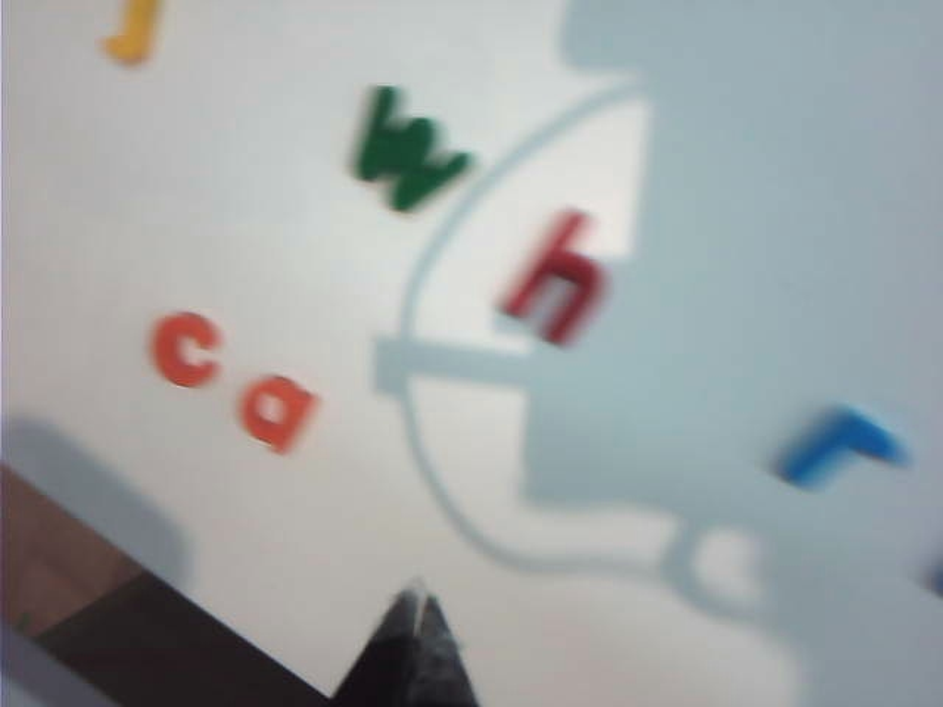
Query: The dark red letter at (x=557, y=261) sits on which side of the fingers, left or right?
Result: Right.
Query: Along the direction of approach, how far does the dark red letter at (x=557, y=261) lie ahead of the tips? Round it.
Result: 4 in.
